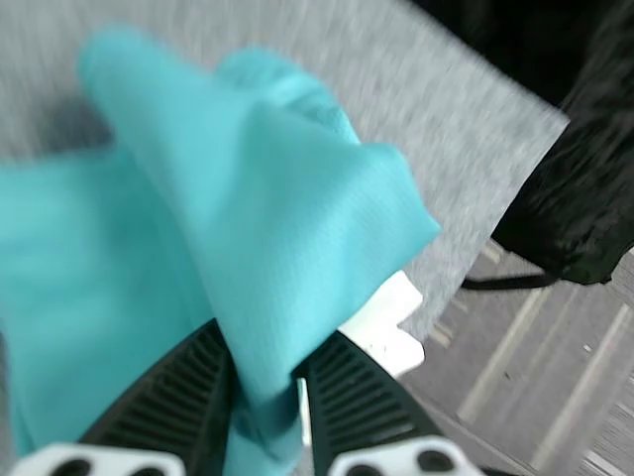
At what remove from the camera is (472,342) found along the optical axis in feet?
3.54

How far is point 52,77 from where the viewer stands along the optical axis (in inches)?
10.09

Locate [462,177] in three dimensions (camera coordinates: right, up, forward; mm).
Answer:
(99, 37, 294)

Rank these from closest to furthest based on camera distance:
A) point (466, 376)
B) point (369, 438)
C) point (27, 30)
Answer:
point (369, 438)
point (27, 30)
point (466, 376)

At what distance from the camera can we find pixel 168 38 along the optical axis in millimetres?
267

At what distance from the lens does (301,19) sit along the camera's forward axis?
0.28 metres

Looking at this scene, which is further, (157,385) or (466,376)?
(466,376)

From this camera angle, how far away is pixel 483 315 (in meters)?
1.09

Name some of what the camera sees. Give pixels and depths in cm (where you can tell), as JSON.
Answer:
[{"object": "table", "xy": [475, 109], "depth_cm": 29.6}, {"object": "teal shirt", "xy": [247, 227]}]

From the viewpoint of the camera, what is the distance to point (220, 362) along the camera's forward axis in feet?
0.35

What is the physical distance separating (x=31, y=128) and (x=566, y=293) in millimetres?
1192

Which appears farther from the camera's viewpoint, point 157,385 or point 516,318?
point 516,318

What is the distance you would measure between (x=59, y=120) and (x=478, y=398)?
108.5cm

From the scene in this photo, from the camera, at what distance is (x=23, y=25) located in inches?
9.97

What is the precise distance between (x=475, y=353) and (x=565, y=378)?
250 mm

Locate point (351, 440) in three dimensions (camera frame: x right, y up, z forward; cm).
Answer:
(0.7, -3.8, 8.3)

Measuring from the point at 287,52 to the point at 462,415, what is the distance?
1.03m

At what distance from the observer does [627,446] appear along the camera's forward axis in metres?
1.12
